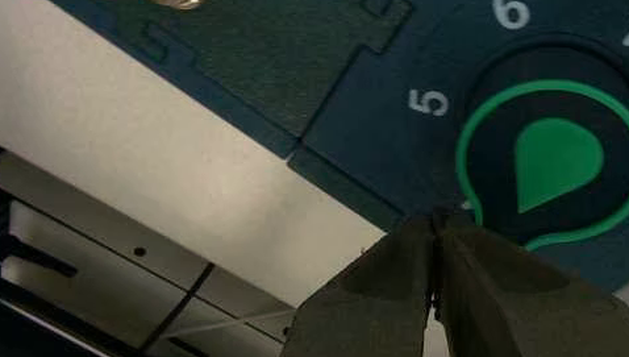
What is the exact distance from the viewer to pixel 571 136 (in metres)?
0.112

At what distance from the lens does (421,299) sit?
0.289 feet

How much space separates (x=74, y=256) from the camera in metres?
0.523

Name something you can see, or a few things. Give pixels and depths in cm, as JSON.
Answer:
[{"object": "green teardrop knob", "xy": [554, 160], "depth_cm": 11.6}]

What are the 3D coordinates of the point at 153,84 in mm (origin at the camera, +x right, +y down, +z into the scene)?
(-78, -47, 289)

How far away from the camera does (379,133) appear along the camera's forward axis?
15.4 centimetres

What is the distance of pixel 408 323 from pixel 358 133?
0.272ft

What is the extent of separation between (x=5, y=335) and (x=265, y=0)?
1.165 ft

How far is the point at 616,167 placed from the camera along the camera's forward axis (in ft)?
0.370

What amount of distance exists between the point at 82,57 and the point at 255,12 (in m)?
0.181

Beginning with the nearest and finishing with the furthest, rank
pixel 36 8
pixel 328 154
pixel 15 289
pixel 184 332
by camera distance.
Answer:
pixel 328 154, pixel 36 8, pixel 15 289, pixel 184 332

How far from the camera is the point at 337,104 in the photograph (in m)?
0.154

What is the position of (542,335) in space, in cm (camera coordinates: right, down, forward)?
(3.1, 2.1, 7.5)

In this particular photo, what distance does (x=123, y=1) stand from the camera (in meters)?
0.162

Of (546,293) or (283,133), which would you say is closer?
(546,293)

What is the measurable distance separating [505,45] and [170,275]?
43.4 cm

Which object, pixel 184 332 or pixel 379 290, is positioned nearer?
pixel 379 290

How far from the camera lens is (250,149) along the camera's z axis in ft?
0.950
